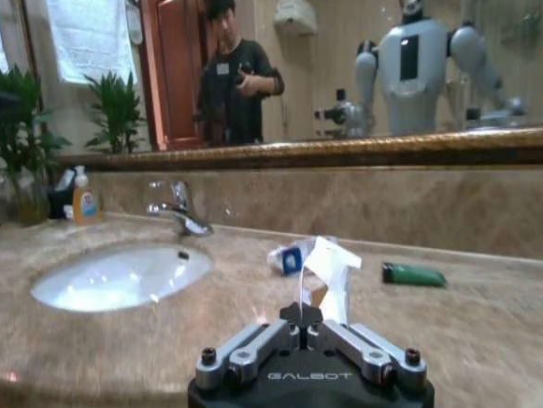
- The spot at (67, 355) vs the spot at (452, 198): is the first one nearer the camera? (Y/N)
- Y
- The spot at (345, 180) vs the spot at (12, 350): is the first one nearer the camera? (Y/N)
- N
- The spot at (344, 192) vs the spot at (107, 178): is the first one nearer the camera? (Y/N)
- Y
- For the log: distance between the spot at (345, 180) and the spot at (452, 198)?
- 221 mm
